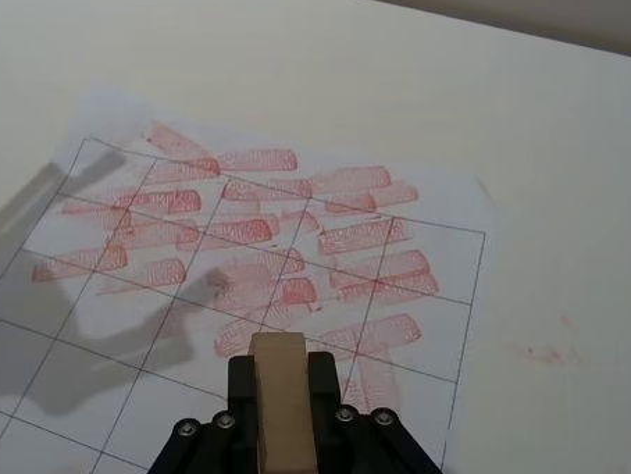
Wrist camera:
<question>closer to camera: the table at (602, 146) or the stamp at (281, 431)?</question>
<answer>The stamp.</answer>
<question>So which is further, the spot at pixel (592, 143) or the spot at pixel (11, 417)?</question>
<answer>The spot at pixel (592, 143).</answer>
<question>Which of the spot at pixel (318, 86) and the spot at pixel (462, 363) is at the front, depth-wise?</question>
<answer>The spot at pixel (462, 363).</answer>
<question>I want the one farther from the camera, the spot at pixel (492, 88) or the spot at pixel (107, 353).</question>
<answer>The spot at pixel (492, 88).</answer>
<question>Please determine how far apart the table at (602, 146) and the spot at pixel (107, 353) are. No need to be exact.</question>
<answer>239 mm.</answer>
